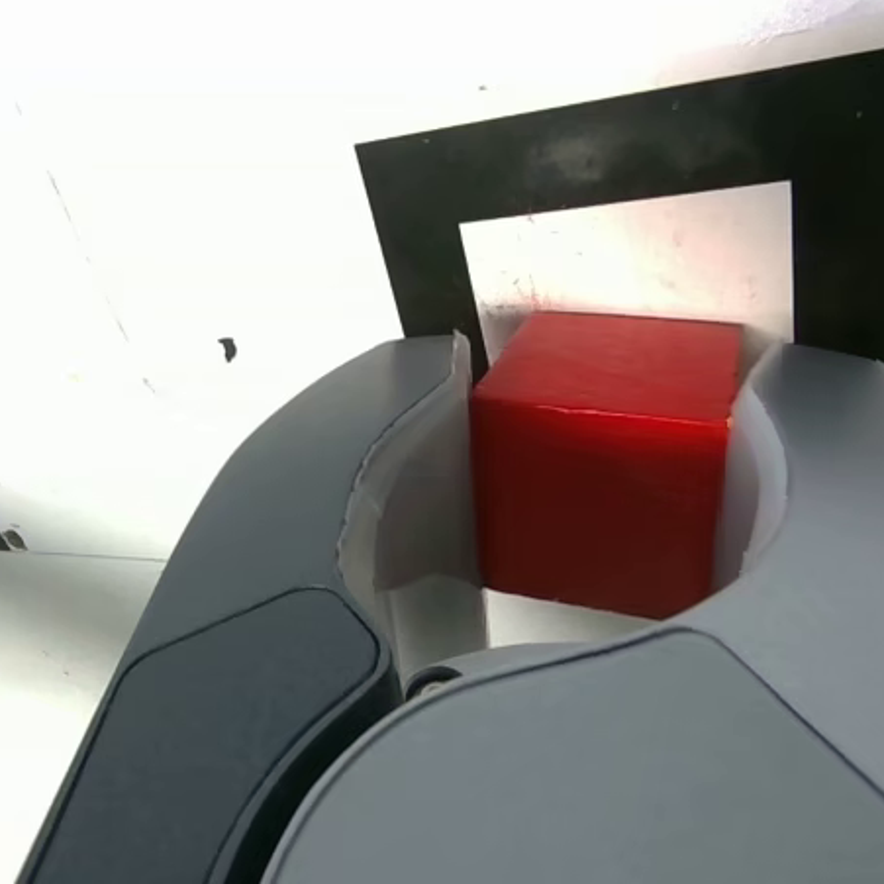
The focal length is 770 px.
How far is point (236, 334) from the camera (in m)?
0.184
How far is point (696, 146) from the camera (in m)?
0.132
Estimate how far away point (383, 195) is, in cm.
15.4
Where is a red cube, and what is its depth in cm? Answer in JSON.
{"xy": [600, 412], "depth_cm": 11.7}
